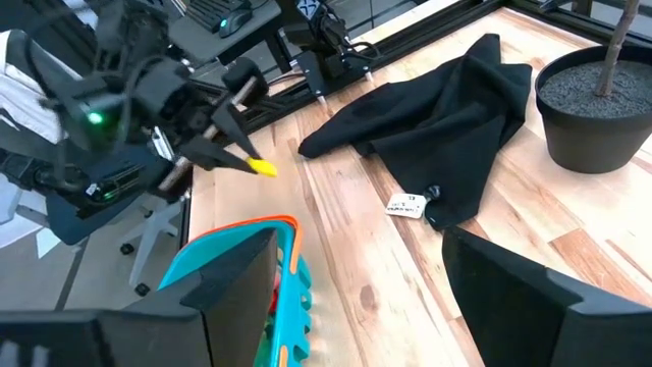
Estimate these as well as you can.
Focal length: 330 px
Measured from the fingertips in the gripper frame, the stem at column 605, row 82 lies 26.2 cm right, 3.6 cm up and 24.7 cm forward.
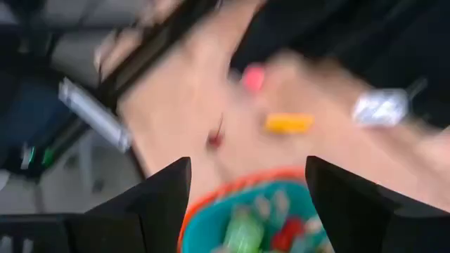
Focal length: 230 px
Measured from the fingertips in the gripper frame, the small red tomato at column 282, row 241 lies 5.5 cm right, 17.6 cm down and 11.8 cm forward.
